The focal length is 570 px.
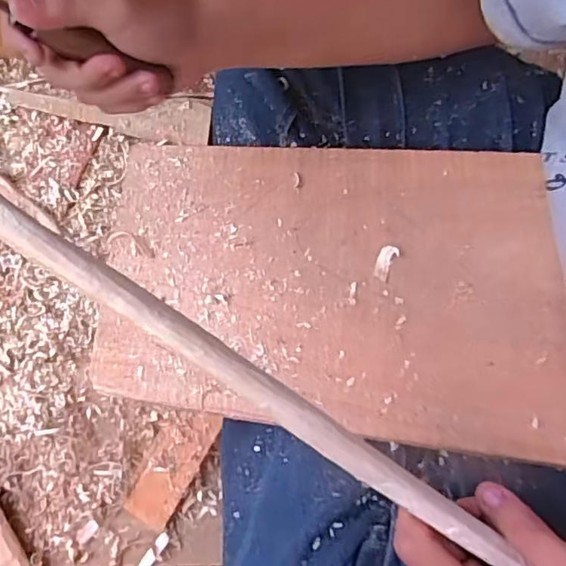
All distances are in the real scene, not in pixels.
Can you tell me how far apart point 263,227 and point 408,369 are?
0.134 m

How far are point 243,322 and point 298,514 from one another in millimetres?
119

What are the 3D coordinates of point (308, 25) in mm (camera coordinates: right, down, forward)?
(14, -159, 337)

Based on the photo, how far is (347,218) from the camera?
42.9 cm

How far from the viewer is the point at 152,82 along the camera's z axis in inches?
11.67

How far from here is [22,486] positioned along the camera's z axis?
1.734 feet

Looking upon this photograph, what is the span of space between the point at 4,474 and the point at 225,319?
29.1 centimetres

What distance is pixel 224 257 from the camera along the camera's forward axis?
0.421 metres

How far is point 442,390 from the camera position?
0.395 m

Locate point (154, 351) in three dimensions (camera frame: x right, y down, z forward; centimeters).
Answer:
(-9.4, 4.5, 40.4)

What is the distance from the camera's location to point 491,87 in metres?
0.473

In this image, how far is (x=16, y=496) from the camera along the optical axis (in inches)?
20.70

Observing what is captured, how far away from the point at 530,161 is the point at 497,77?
86mm

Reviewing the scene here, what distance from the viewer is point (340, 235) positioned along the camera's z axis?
426 mm

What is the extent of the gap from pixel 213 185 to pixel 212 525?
322 mm

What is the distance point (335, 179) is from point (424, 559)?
0.242m

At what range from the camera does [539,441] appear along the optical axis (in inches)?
15.32

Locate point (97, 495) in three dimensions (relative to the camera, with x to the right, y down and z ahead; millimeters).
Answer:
(-177, 191, 541)
